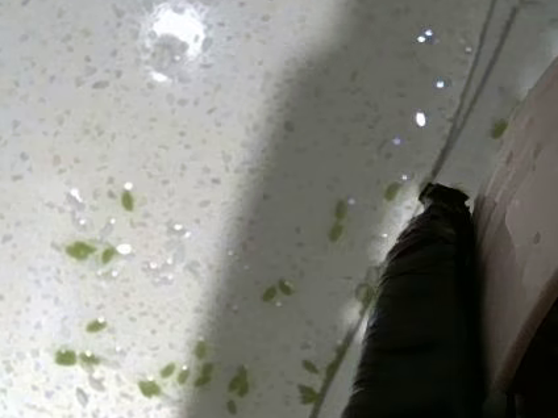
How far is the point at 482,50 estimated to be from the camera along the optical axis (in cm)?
33.1

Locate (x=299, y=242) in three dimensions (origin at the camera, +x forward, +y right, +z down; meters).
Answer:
(0.358, 0.010, 0.015)

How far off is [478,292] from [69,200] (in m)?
0.26

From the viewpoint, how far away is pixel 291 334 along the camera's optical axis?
0.37 m

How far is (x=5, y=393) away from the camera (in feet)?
1.25

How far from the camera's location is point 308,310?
37.0 centimetres

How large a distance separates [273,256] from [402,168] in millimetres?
64

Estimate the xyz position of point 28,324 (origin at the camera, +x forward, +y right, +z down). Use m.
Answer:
(0.368, -0.101, 0.048)

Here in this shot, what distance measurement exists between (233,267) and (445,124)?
0.342ft

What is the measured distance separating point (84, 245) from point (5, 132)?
0.05 metres

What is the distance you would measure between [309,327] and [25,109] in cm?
14.1

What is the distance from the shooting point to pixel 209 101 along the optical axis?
33.6cm

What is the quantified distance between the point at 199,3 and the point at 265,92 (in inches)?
1.54

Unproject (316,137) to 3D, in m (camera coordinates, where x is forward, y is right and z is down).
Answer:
(0.342, 0.016, -0.027)

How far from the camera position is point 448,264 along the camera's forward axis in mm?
116

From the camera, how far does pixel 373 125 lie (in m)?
0.34

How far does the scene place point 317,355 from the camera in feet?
1.24

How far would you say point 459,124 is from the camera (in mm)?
341
